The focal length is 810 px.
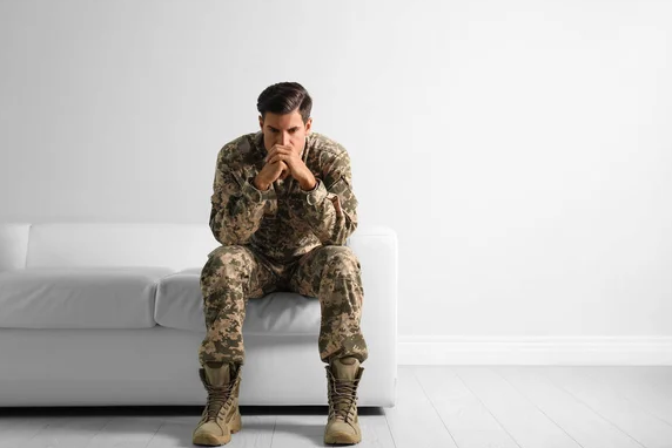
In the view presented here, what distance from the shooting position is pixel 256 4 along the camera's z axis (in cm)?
343

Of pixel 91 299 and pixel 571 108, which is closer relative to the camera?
pixel 91 299

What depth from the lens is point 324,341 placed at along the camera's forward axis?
85.7 inches

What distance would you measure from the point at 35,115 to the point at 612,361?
2.66m

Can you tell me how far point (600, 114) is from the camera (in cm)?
344

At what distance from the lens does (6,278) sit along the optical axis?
2.42 meters

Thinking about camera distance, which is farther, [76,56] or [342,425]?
[76,56]

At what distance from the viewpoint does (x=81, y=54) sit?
3.43 metres

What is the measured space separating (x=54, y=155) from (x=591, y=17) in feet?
7.71

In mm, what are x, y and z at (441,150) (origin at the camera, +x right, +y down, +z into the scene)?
(447, -312, 3439)

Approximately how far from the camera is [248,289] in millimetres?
2272

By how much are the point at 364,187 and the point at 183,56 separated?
0.95 m

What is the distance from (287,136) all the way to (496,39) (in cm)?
154

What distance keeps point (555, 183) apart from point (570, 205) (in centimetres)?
12

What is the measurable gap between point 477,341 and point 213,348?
5.20 ft

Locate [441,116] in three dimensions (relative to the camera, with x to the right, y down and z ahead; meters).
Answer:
(0.45, -0.46, 3.44)

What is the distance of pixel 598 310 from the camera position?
136 inches

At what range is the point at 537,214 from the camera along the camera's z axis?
3.44m

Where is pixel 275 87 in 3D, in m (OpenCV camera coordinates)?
(-0.17, -0.38, 2.27)

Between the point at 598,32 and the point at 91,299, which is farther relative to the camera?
the point at 598,32

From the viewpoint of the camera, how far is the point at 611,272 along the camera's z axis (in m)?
3.45
